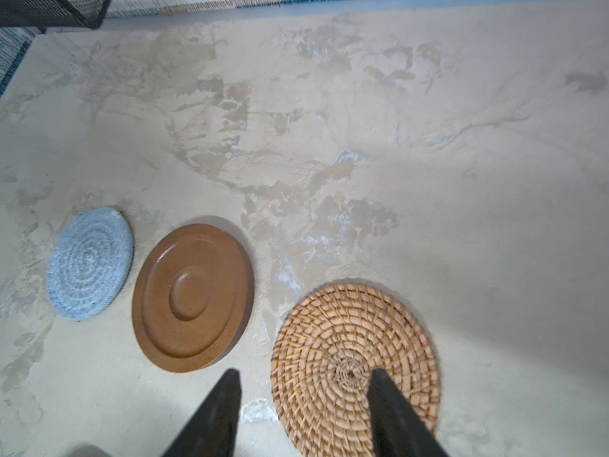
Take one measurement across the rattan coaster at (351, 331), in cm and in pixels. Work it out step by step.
Real size ≈ 10.7 cm
Edges: (285, 430), (419, 324)
Size in the image = √((419 − 285)² + (430 − 324)²) = 171 px
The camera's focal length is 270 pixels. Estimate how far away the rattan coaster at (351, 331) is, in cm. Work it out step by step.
Depth = focal length × real size ÷ size in the image = 270 × 10.7 ÷ 171 = 16.9 cm
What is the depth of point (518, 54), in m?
0.201
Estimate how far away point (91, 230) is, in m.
0.278
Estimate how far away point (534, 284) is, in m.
0.160
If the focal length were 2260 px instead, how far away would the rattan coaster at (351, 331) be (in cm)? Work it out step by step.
Depth = focal length × real size ÷ size in the image = 2260 × 10.7 ÷ 171 = 141.4 cm
